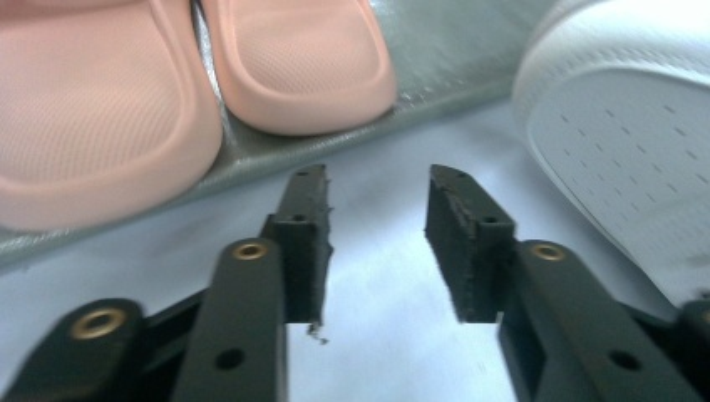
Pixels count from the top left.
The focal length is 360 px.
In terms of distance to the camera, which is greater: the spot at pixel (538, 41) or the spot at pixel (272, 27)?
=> spot at pixel (272, 27)
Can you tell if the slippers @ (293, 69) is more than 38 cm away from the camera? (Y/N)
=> N.
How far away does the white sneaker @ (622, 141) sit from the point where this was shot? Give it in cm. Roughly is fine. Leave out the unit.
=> 12
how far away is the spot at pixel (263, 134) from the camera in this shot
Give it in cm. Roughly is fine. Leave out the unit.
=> 17
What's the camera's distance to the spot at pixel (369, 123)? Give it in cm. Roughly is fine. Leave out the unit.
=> 18
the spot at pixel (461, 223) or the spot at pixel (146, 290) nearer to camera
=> spot at pixel (461, 223)
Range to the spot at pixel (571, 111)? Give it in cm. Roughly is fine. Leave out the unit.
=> 12
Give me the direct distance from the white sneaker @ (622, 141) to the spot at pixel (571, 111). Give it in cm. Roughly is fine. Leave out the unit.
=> 2
